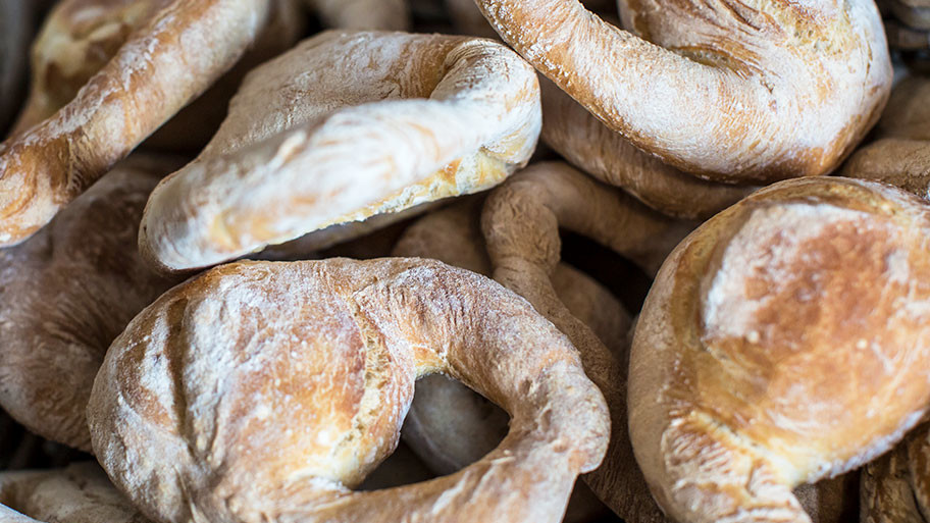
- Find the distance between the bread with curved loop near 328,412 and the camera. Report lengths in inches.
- Somewhere near 18.1 in.
